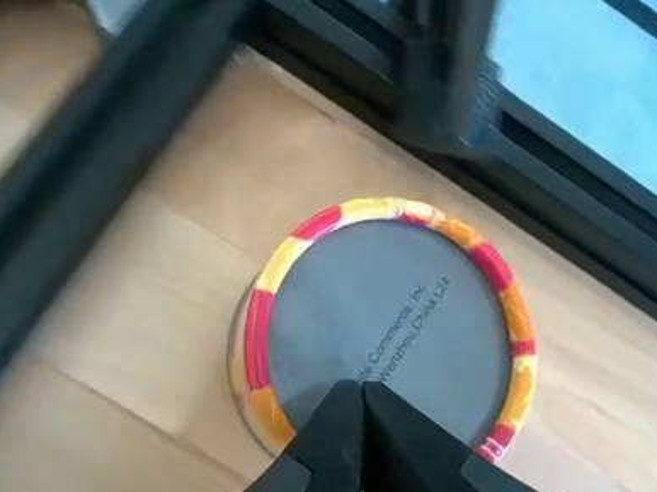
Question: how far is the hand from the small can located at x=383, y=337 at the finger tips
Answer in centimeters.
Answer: about 2.4 cm

